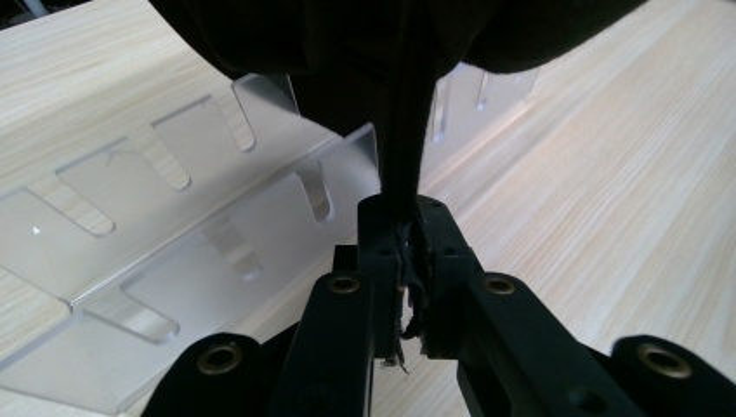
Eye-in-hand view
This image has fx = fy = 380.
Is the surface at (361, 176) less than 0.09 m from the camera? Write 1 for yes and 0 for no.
0
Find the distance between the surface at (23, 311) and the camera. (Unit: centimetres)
Looks like 18.7 cm.
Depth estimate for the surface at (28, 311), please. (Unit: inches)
I'd estimate 7.4 in.
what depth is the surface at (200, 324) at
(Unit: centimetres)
It's 15.0 cm away.
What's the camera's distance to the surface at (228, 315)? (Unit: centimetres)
16.6 cm from the camera.
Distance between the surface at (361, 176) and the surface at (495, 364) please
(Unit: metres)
Around 0.119 m, point to point.
